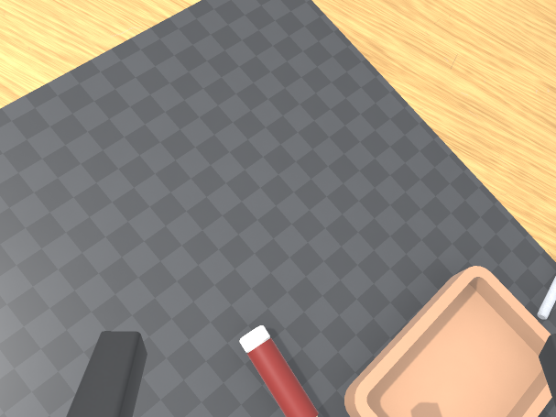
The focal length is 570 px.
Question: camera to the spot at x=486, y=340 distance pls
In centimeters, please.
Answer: Somewhere near 36.7 cm.

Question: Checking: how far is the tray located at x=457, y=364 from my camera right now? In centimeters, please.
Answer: It's about 35.8 cm away.

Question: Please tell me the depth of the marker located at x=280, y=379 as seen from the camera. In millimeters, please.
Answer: Depth: 323 mm.

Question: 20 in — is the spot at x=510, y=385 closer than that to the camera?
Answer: Yep

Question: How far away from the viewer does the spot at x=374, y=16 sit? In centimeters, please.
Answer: 44.8 cm or so.

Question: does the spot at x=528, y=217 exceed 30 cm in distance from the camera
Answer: Yep

